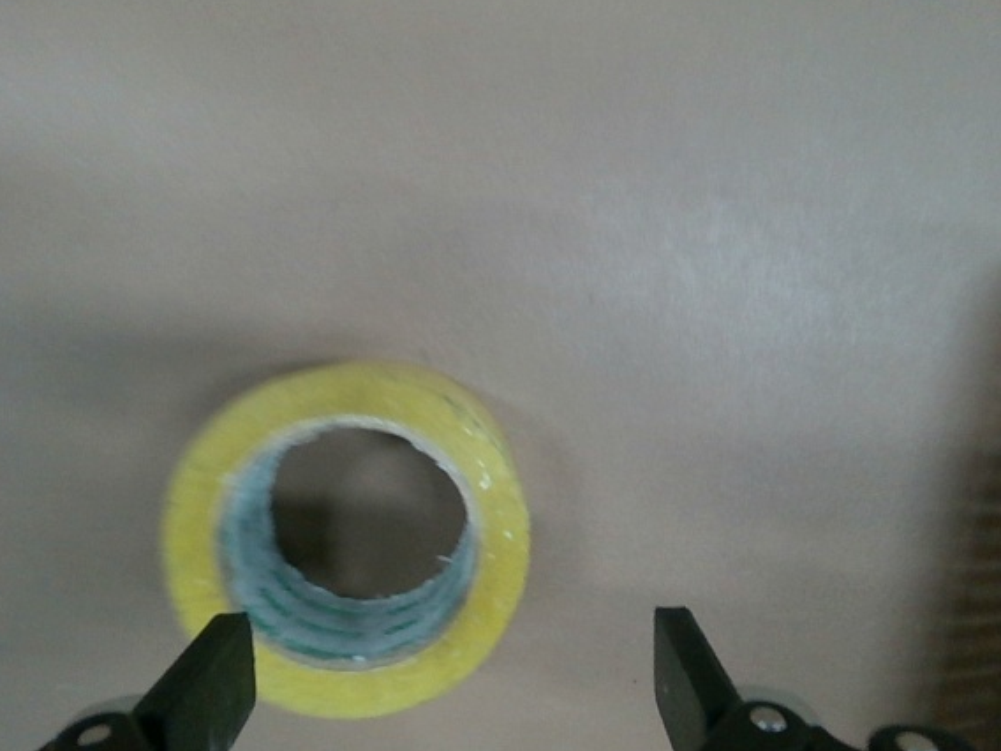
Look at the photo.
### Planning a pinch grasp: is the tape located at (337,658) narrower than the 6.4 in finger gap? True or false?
True.

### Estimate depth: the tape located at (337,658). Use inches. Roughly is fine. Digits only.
9

